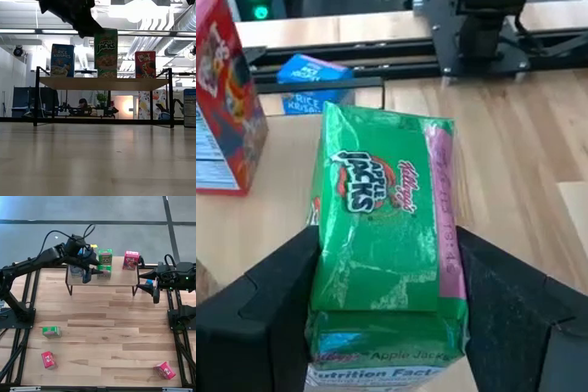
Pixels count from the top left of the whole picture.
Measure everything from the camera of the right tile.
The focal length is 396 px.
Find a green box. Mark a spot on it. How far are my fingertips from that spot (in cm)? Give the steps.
Where the fingertips would meet: pixel (388, 245), depth ≈ 11.0 cm
Green box: pixel (380, 233), depth ≈ 9.3 cm
Ahead = object depth − fingertip depth = 9.3 − 11.0 = -1.7 cm
Right of the fingertips ≈ -0.3 cm
Down from the fingertips ≈ -0.6 cm
Distance = √(ahead² + right² + down²) = √((-1.7)² + (-0.3)² + (-0.6)²) = 1.8 cm
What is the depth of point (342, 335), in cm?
8.4
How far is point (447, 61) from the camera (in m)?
0.572
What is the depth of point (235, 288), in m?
0.069
